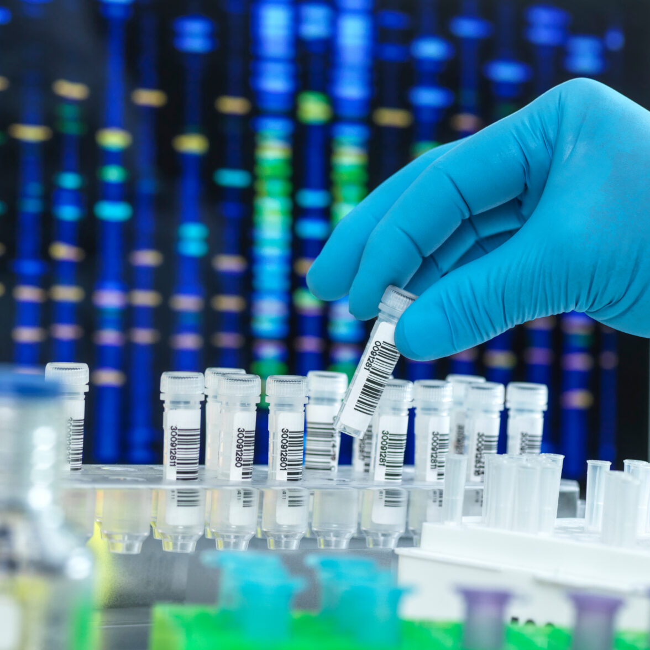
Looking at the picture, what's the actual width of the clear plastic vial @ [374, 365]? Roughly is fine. 1 cm
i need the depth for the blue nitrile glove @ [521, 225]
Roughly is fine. 45 cm
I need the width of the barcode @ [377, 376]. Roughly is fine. 1 cm
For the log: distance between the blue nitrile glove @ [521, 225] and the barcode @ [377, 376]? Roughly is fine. 9 cm
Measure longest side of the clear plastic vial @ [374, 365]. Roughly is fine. 5 cm
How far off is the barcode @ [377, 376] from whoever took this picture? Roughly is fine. 40 cm
